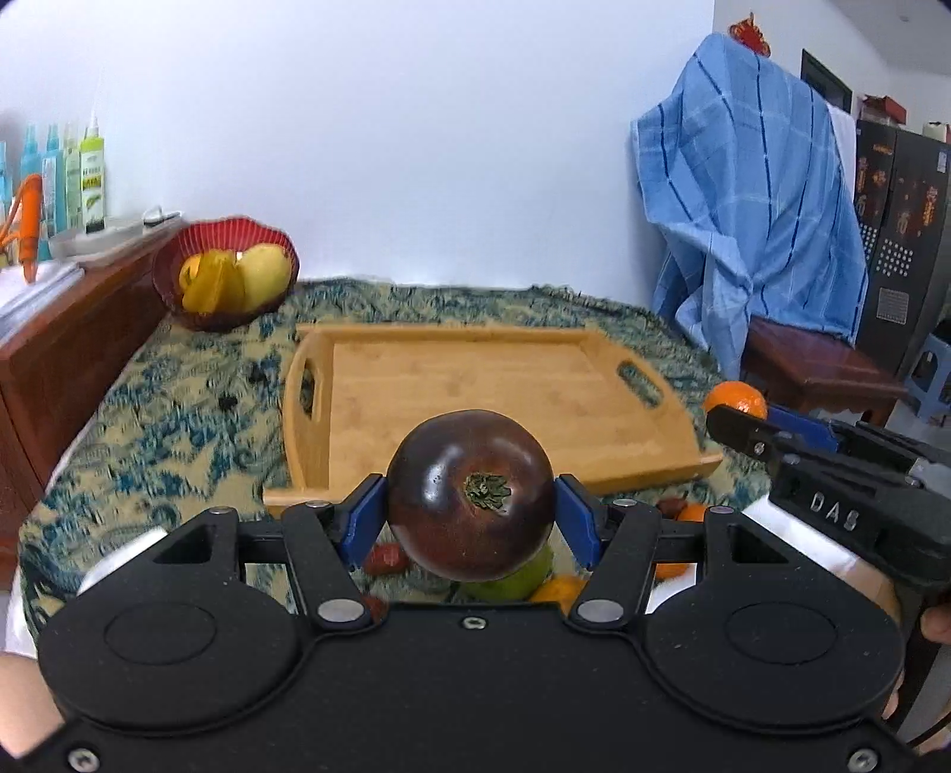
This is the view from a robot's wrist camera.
The true width of the dark tomato @ (x=470, y=494) is 2.1 in.
